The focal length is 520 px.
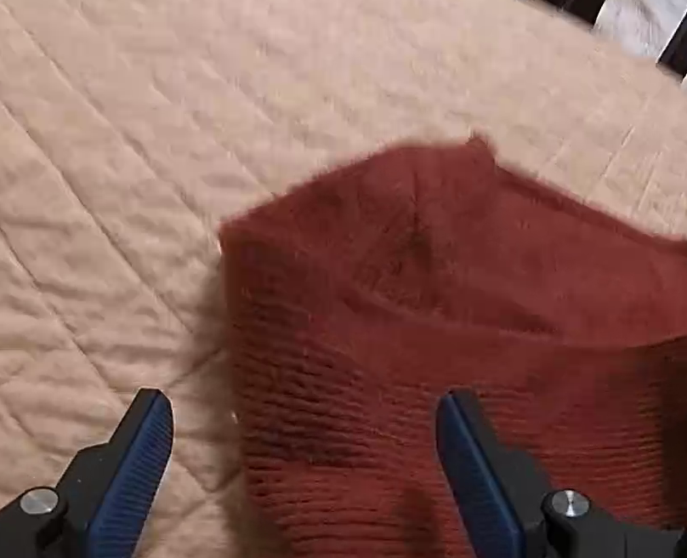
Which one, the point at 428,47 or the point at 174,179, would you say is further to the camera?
the point at 428,47

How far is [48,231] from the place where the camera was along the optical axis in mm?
144

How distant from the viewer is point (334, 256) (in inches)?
6.14

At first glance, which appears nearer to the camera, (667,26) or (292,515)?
(292,515)

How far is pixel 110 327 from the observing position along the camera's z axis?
0.138 meters

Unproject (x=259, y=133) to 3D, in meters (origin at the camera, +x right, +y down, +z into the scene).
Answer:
(-0.032, -0.057, 0.196)

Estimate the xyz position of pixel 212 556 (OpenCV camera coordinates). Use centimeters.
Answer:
(-3.2, 7.1, 11.7)

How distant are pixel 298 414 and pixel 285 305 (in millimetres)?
29

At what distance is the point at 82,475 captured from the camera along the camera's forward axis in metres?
0.079

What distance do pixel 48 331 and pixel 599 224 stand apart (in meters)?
0.243

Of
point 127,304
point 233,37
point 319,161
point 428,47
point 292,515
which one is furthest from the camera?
point 428,47

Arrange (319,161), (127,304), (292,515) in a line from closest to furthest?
(292,515)
(127,304)
(319,161)

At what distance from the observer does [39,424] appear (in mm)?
117

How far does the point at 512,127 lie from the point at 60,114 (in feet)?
0.719

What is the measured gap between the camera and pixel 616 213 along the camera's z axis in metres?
0.260

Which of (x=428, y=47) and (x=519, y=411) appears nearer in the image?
(x=519, y=411)

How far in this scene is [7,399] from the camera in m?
0.116

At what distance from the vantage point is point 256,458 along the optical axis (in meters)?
0.119

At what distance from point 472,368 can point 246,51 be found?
0.551 feet

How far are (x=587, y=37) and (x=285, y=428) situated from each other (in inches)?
17.50

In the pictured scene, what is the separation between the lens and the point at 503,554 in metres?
0.074

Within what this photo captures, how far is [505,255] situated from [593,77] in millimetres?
250

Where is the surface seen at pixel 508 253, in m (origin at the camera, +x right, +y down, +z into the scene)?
(0.064, -0.009, 0.196)
